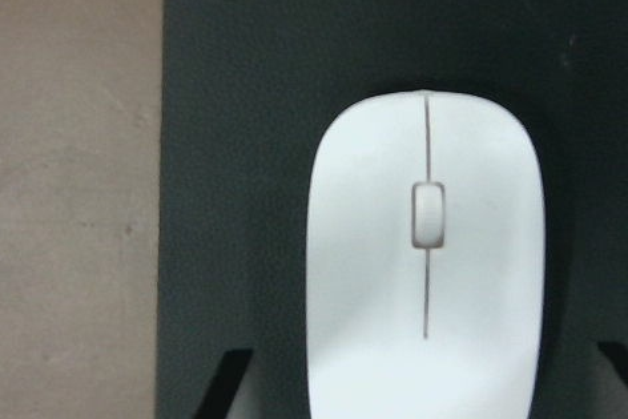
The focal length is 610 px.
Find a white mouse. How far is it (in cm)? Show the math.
Pixel: (427, 202)
Endpoints: (306, 276), (543, 276)
Span in pixels = 543 − 306 = 237 px
Physical span ≈ 6.0 cm
Distance from the camera = focal length × physical span / span in pixels = 610 × 6.0 / 237 = 15.4 cm
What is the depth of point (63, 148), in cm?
16.7
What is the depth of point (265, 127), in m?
0.17
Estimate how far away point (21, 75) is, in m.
0.16
